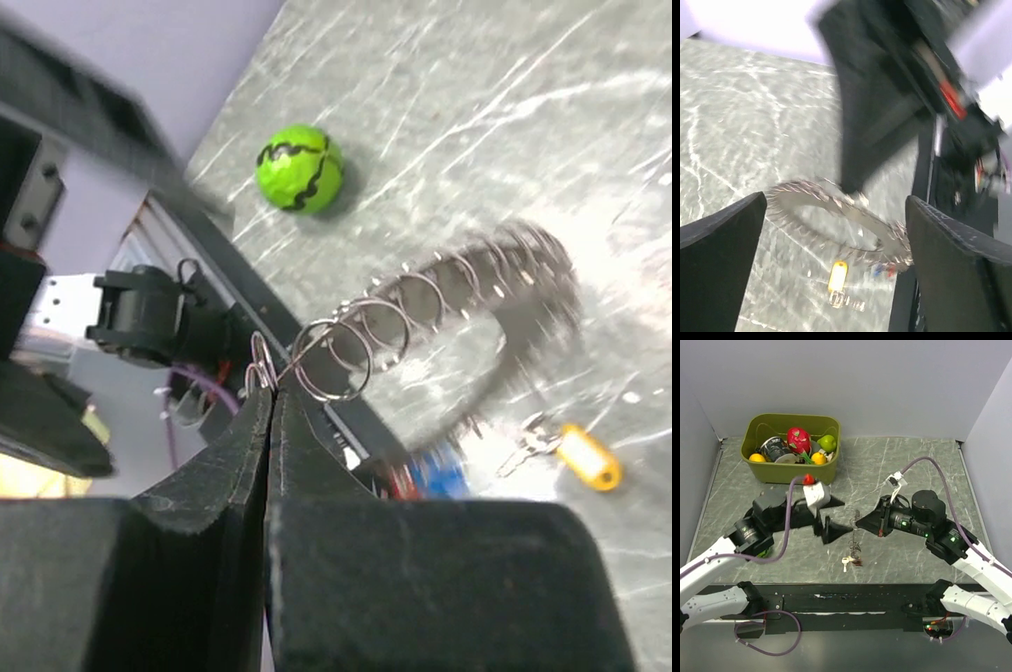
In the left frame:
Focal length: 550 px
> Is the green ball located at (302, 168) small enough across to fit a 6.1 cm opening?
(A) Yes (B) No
B
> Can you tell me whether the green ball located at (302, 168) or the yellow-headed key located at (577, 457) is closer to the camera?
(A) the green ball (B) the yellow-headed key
B
